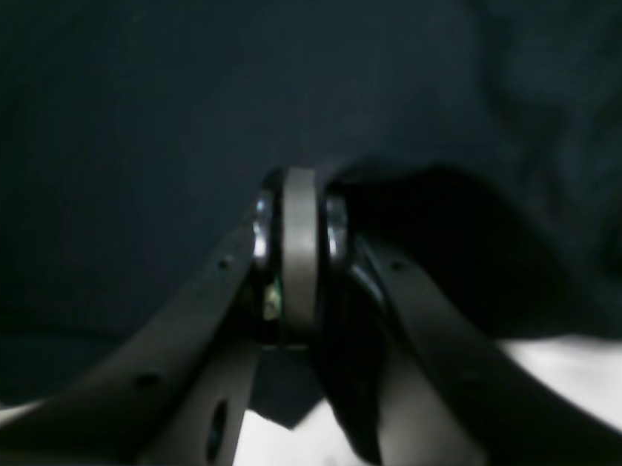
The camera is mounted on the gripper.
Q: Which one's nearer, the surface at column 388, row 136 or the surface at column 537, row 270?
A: the surface at column 537, row 270
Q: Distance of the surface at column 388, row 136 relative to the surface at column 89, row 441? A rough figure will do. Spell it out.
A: six inches
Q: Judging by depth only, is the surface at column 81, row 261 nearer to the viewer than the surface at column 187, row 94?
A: no
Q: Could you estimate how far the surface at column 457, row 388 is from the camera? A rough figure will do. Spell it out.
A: two inches
